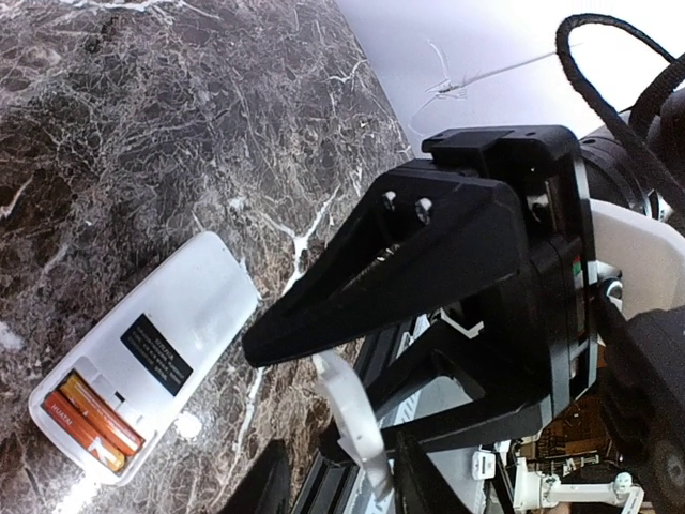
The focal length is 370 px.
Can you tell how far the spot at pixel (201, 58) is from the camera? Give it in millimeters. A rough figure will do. 231
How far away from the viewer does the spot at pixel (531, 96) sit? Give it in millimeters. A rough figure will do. 557
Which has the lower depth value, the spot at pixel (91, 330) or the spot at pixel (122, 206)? spot at pixel (91, 330)
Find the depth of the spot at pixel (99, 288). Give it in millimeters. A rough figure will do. 145
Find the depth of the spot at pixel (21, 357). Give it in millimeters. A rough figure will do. 107
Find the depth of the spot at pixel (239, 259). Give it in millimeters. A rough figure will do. 227
